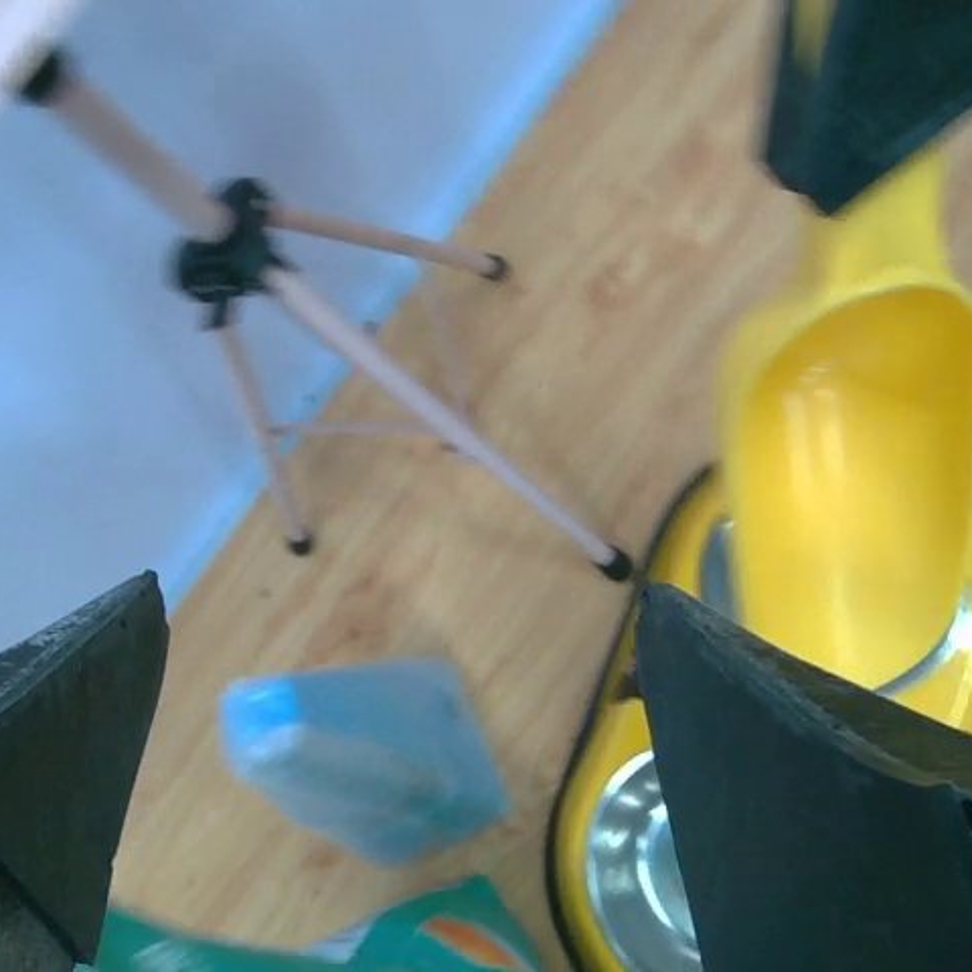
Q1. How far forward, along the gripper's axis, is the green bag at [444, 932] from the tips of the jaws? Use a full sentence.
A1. Ignoring sideways offset, the green bag at [444, 932] is ahead of the fingertips along the tool axis by 0.014 meters.

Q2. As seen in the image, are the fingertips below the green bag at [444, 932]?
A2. No.

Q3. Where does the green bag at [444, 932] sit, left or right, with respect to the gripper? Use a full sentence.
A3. To line up with the green bag at [444, 932], the gripper must shift right.

